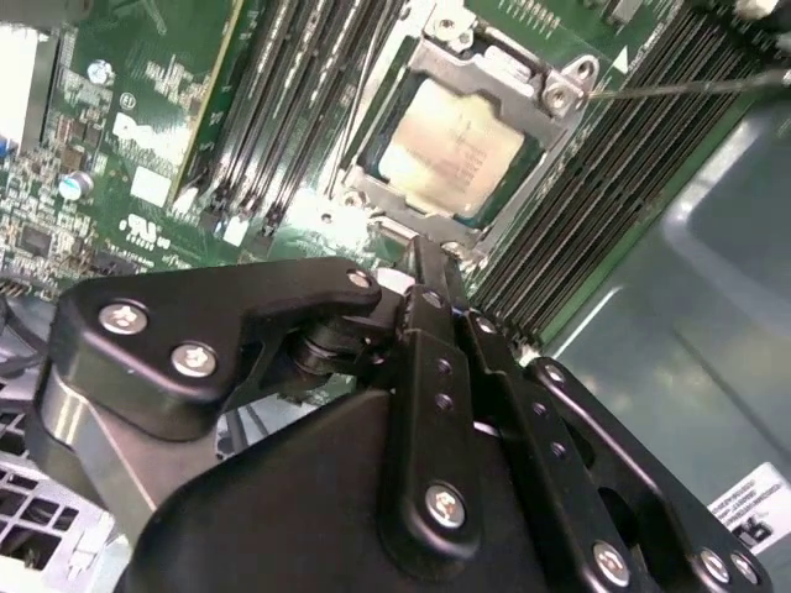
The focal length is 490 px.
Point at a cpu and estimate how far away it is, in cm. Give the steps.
Position in the image: (456, 147)
Endpoints: (420, 204), (482, 97)
Size in pixels = √((482 − 420)² + (204 − 97)²) = 124 px
Physical size ≈ 4.4 cm
Distance from the camera = focal length × physical size / size in pixels = 490 × 4.4 / 124 = 17.4 cm
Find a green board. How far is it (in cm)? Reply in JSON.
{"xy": [125, 124], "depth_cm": 18.0}
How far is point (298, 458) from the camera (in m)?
0.067
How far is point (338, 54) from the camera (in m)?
0.168
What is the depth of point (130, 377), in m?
0.064
